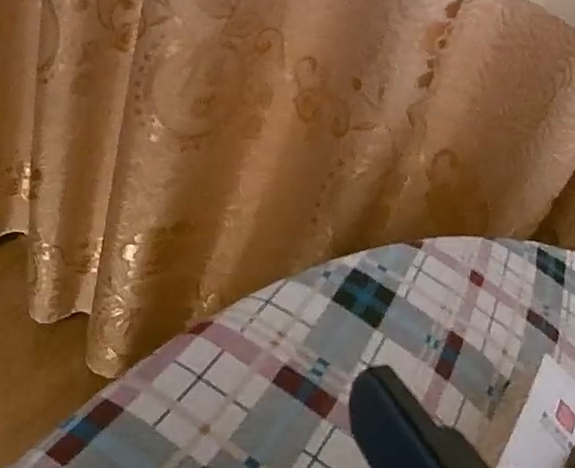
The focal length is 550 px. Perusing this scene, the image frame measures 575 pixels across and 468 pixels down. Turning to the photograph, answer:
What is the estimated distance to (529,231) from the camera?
1.279 ft

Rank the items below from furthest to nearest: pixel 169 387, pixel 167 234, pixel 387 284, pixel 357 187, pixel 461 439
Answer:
pixel 167 234, pixel 357 187, pixel 387 284, pixel 169 387, pixel 461 439

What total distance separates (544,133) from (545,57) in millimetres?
54

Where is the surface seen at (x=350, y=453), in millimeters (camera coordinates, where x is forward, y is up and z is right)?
(157, -66, 22)

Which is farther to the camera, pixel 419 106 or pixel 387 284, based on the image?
pixel 419 106

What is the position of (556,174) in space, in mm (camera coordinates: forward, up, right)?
(362, 39, 201)

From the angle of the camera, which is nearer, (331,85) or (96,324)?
(331,85)

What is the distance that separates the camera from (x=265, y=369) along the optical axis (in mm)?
168

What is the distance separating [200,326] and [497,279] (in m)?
0.150

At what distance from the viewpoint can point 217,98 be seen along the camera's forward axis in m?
0.494

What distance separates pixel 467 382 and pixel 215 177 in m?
0.409

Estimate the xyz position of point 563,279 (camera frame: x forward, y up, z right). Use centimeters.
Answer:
(27.0, -2.5, 15.4)

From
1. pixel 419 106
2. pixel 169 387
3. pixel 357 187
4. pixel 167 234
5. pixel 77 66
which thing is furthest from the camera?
pixel 167 234

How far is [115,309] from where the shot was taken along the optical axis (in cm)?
64.8

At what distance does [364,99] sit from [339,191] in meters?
0.075

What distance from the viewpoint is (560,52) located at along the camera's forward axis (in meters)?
0.339

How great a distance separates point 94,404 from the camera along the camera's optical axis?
139 millimetres

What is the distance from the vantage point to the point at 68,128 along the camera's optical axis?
1.848 ft

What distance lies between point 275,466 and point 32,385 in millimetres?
712

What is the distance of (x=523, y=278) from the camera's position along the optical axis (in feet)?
0.845

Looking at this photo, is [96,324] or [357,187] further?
[96,324]

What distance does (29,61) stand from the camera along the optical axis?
0.644m

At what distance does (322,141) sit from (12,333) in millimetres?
608
